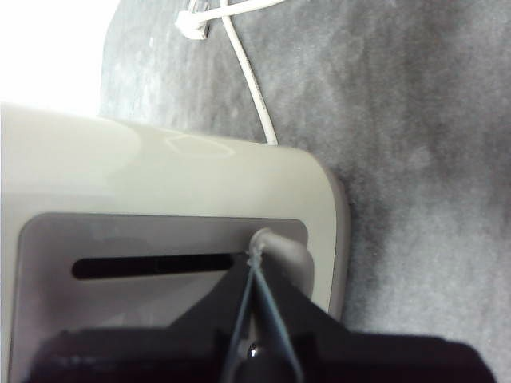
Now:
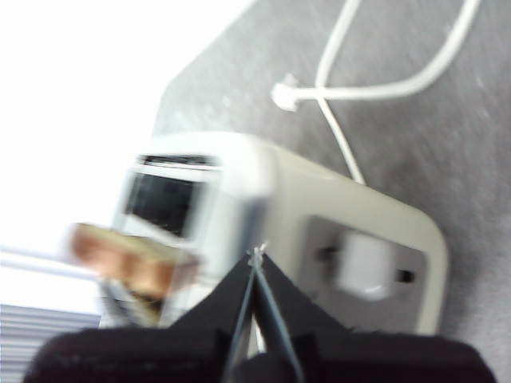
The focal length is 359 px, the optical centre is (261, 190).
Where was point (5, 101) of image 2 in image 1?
out of view
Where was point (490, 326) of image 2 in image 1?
[403, 302]
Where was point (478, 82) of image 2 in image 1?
out of view
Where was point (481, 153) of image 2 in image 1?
[388, 62]
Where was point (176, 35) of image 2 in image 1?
out of view
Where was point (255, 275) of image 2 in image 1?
on the gripper
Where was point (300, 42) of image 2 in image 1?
out of view
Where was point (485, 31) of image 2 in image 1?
out of view
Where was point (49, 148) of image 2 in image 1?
out of view
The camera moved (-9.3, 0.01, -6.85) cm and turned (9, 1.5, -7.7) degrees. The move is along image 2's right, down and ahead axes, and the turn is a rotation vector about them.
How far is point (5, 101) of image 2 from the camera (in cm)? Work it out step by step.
In image 1: out of view, so can't triangulate
Depth ≈ 85.4 cm
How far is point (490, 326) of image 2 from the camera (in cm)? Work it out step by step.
In image 1: (403, 302)
Lens distortion: small
Corrected for the turn = (403, 302) rotated by (-9, -1.5, 7.7) degrees = (381, 385)
Parallax in x = 381 − 490 = -109 px
Pixels from centre = 381 − 261 = 120 px
Depth = (focal length × move right − pixels from centre × move ahead) ÷ parallax = (359 × (-9.3) − 120 × (-6.85)) ÷ (-109) = (-3338.7 − (-822)) ÷ (-109) = -2516.7 ÷ (-109) = 23.1 cm
